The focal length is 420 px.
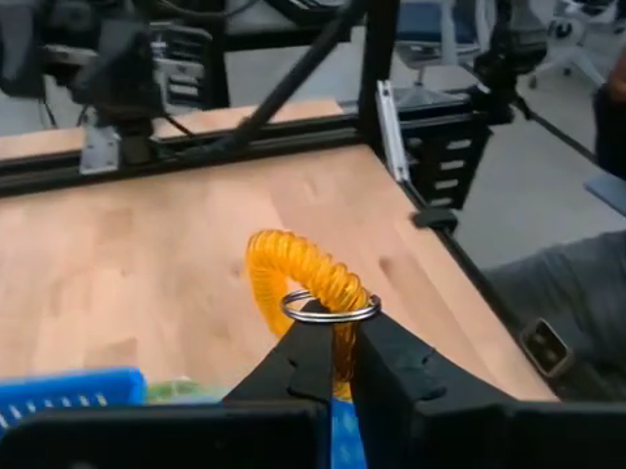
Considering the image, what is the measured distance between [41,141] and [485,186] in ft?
5.972

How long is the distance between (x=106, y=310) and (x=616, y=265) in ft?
2.488

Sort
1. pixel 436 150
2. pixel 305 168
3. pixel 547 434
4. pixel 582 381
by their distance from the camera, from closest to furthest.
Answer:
1. pixel 547 434
2. pixel 582 381
3. pixel 305 168
4. pixel 436 150

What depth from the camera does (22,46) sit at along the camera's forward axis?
0.263 meters

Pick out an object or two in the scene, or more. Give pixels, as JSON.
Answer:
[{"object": "metal key ring", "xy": [329, 310]}, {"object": "coil", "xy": [294, 276]}]

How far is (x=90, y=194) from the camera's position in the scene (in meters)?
0.578

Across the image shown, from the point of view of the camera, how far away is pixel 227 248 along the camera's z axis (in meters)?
0.513

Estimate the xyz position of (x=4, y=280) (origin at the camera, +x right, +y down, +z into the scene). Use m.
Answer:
(-0.349, 0.052, 0.462)

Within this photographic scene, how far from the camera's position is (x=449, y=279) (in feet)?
1.605

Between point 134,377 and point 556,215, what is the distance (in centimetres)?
203.1

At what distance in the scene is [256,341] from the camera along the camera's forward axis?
421 millimetres

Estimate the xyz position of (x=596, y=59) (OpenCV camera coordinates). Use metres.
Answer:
(1.845, -1.143, 2.797)

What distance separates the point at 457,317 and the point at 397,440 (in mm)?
414

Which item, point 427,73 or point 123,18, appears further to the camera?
point 427,73

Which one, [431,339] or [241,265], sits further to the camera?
[241,265]

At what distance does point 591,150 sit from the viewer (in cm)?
224.2

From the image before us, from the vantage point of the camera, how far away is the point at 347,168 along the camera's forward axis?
0.644 m

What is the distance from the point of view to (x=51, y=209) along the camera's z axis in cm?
55.2
